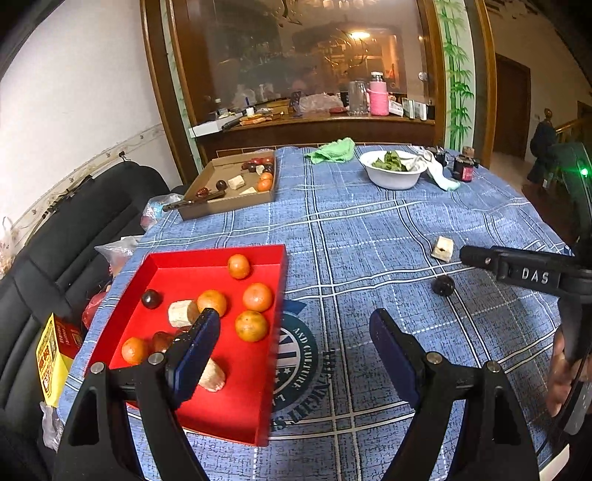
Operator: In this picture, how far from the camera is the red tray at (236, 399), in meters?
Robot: 0.18 m
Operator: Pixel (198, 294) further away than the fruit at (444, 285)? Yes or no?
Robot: Yes
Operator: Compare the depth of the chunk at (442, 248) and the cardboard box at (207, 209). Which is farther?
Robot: The cardboard box
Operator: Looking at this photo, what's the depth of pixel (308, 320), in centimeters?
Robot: 24 cm
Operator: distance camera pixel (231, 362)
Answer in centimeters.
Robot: 21 cm
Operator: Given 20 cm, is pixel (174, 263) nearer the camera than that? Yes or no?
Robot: No
